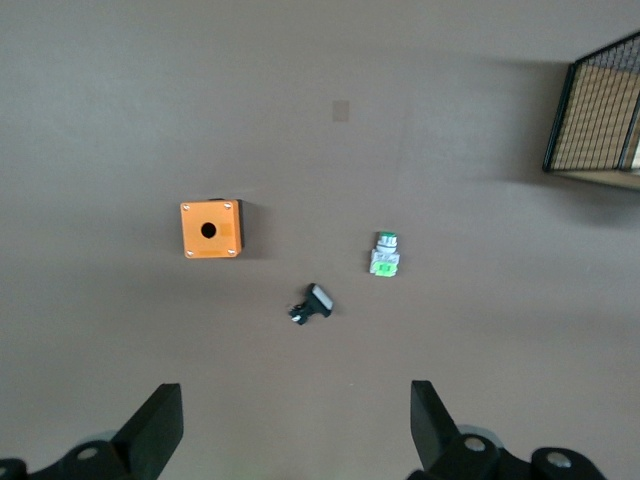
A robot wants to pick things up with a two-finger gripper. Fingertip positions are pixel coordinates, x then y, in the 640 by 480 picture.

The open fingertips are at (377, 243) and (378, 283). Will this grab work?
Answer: No

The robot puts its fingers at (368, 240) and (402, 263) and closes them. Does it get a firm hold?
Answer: Yes

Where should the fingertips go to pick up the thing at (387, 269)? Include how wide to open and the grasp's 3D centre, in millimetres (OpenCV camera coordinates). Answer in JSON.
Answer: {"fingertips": [[364, 251], [403, 253]], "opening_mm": 59, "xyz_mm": [93, 13, 591]}

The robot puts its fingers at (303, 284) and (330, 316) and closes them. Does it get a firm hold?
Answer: Yes

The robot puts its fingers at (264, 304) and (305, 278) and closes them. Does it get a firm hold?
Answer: No

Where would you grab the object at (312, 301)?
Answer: [[308, 275], [327, 323]]

